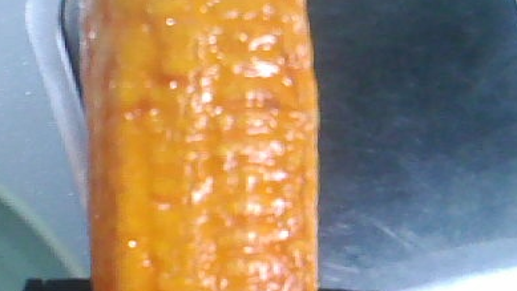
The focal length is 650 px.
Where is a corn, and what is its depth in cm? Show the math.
Position in the image: (198, 83)
Edge pixels: (91, 215), (315, 215)
Span in the image = 315 - 91 = 224 px
Physical span ≈ 3.2 cm
Depth = focal length * physical span / span in the image = 650 * 3.2 / 224 = 9.3 cm
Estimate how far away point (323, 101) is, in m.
0.179
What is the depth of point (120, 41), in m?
0.090
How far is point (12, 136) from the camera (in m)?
0.195
